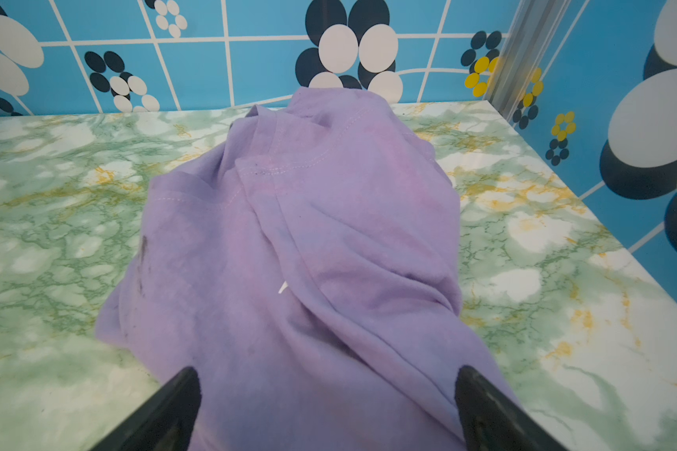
How far ahead along the tool axis is the small white label at x=282, y=287 from the TCP?
=> Looks like 2.1 in.
Compute the lateral displacement of the cloth at x=295, y=245 from the center of the fingertips.
=> 0.6 in left, roughly.
Distance of the cloth at x=295, y=245 from the lens?
=> Roughly 6.0 in.
Left or right: which way must the jaws travel to line up with the small white label at x=282, y=287?
=> That's left.
